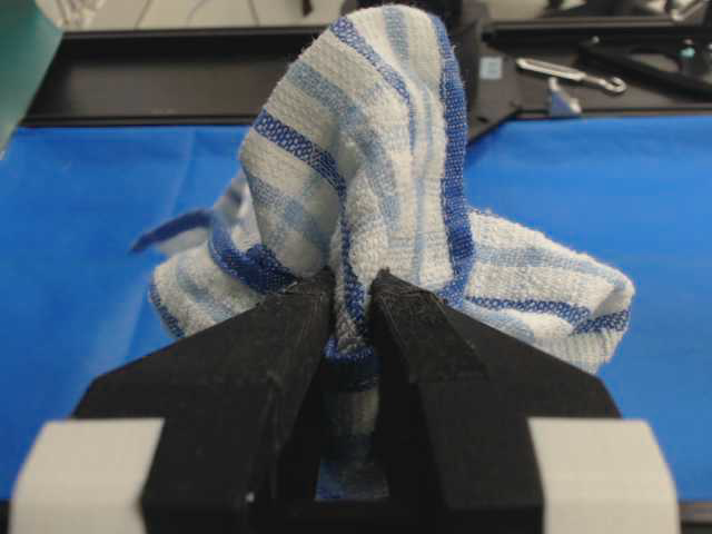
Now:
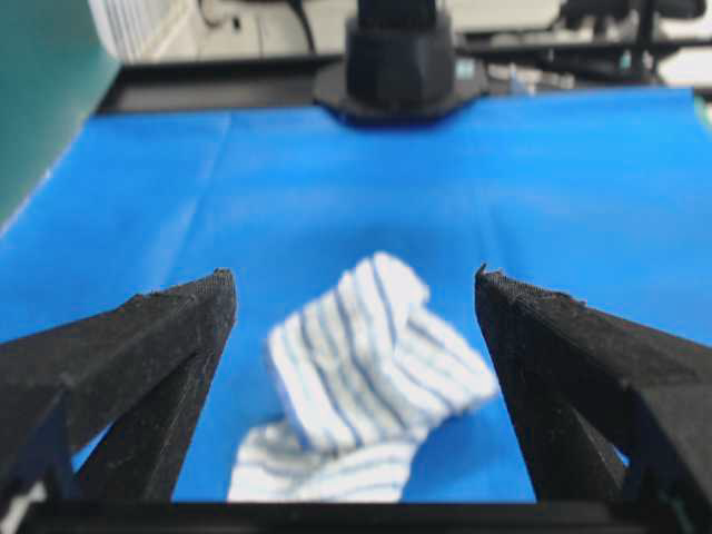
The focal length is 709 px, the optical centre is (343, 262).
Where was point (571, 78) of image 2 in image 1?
[620, 82]
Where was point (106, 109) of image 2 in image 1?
[44, 106]
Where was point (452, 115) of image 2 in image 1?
[476, 143]
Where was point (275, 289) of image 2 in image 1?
hidden
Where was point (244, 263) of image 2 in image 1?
hidden
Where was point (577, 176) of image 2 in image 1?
[635, 261]
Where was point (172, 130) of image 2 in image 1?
[123, 148]
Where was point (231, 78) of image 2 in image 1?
[201, 58]
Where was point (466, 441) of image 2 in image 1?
out of view
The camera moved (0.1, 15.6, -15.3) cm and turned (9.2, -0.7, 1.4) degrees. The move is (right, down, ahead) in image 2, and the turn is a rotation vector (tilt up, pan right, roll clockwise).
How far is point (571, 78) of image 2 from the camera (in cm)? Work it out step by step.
Match in image 1: (620, 82)
Lens distortion: small
With the camera's turn undone = (620, 82) rotated by (-9.2, 0.7, -1.4) degrees = (619, 192)
Disparity in y = 192 - 78 = 114 px
Pixels from centre = 192 - 262 = -70 px
Depth = (focal length · move down - pixels from centre · move ahead) / disparity = (709 · 15.6 - (-70) · (-15.3)) / 114 = (11060.4 - 1071) / 114 = 9989.4 / 114 = 87.6 cm
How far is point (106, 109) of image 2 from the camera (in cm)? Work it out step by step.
Match in image 1: (44, 106)
Lens distortion: small
With the camera's turn undone = (44, 106) rotated by (-9.2, 0.7, -1.4) degrees = (58, 230)
Disparity in y = 230 - 109 = 121 px
Pixels from centre = 230 - 262 = -32 px
Depth = (focal length · move down - pixels from centre · move ahead) / disparity = (709 · 15.6 - (-32) · (-15.3)) / 121 = (11060.4 - 489.6) / 121 = 10570.8 / 121 = 87.4 cm
